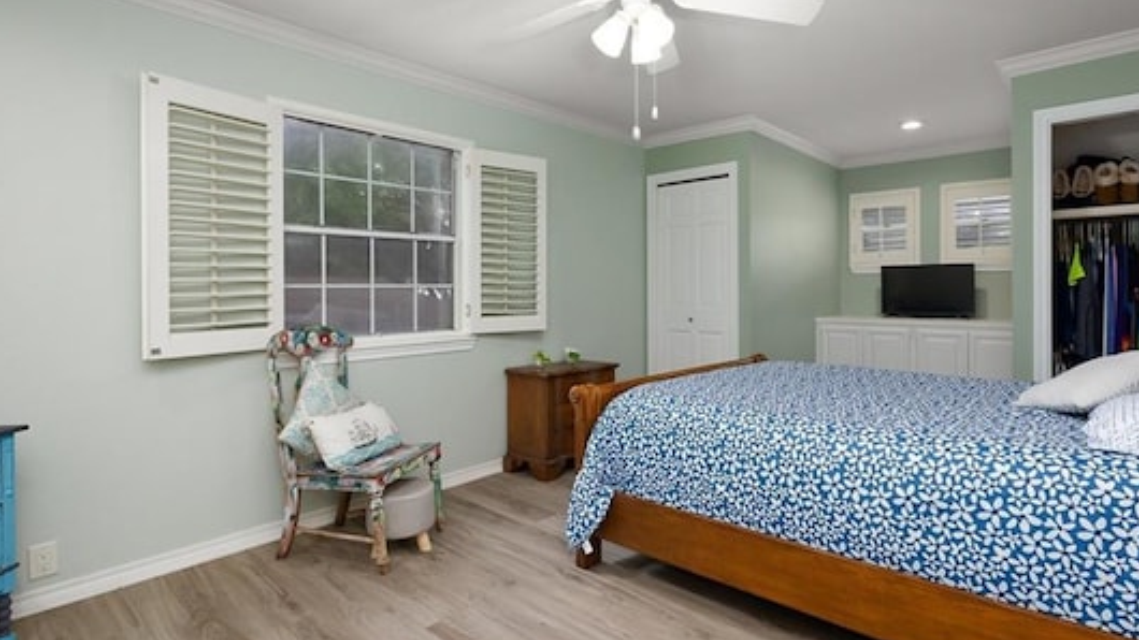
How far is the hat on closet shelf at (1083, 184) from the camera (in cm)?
377.1
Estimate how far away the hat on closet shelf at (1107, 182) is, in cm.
369.5
